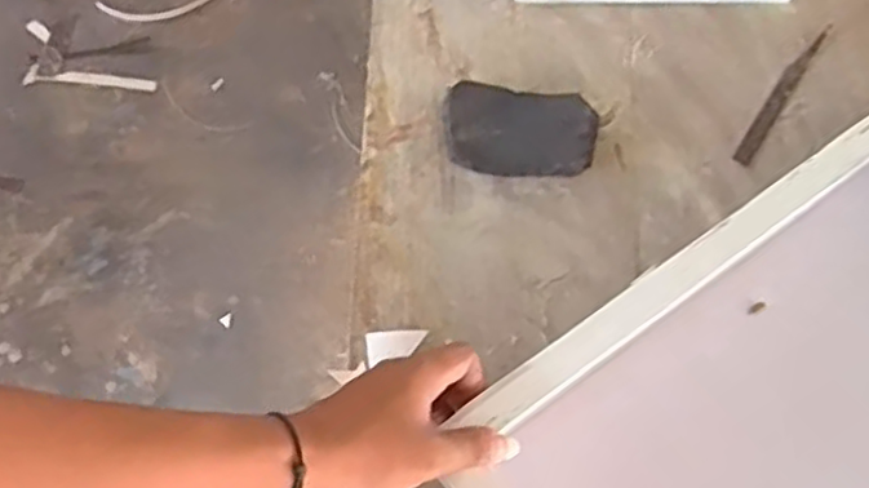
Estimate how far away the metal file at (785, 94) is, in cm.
62.7
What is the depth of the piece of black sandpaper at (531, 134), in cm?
60.2
